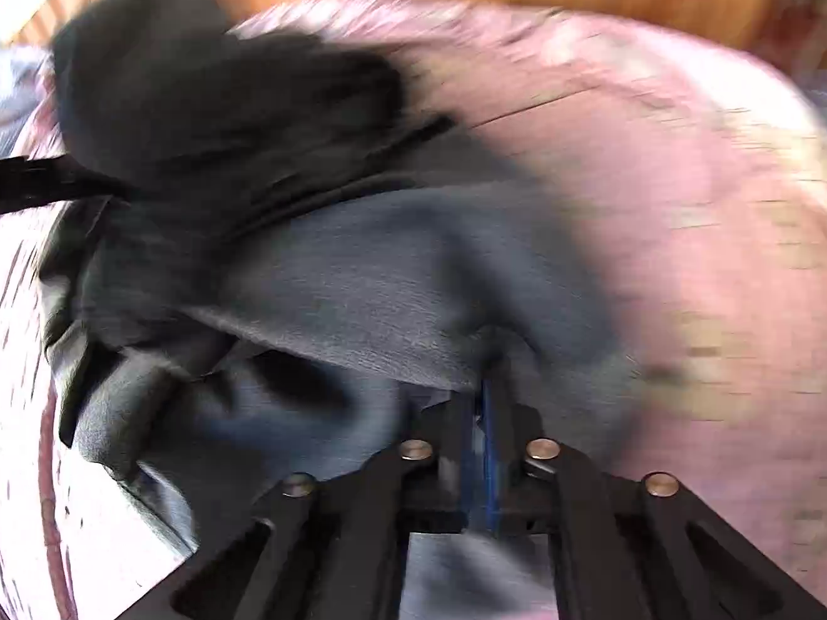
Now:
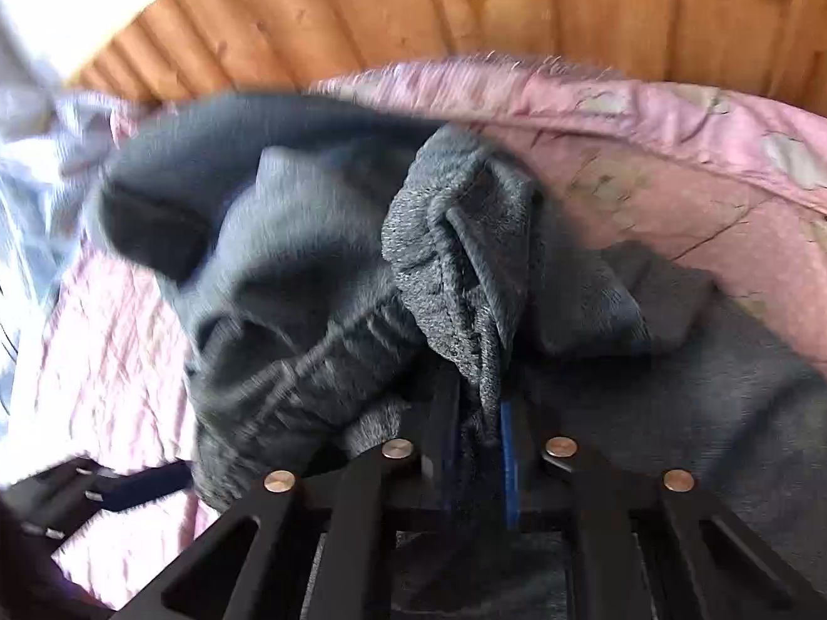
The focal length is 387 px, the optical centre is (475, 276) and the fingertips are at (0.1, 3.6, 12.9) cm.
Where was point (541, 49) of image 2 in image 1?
out of view
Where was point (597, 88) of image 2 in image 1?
[433, 7]
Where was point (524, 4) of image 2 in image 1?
out of view
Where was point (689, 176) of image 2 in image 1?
[506, 68]
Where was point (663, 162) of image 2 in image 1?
[482, 58]
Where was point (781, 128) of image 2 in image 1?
[617, 34]
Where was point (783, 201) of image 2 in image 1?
[607, 89]
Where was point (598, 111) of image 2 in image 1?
[427, 23]
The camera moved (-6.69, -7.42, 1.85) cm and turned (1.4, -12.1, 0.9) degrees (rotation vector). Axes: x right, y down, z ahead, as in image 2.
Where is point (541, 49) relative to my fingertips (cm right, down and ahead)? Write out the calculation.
In image 1: out of view, so can't triangulate
Depth ~ 27.3 cm
Right of the camera ~ 5.4 cm
Down from the camera ~ -18.5 cm
From the fingertips = (right, down, depth) - fingertips = (5.4, -18.5, 27.3) - (0.1, 3.6, 12.9) = (5.3, -22.1, 14.4) cm
Would closing now pinch that exact spot? no
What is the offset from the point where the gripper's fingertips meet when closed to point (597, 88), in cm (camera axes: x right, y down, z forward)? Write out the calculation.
In image 1: (433, 7)
Lens distortion: too large to triangulate
Depth ~ 23.9 cm
Right of the camera ~ 8.6 cm
Down from the camera ~ -13.2 cm
From the fingertips = (right, down, depth) - fingertips = (8.6, -13.2, 23.9) - (0.1, 3.6, 12.9) = (8.5, -16.8, 11.0) cm
Would closing now pinch that exact spot? no
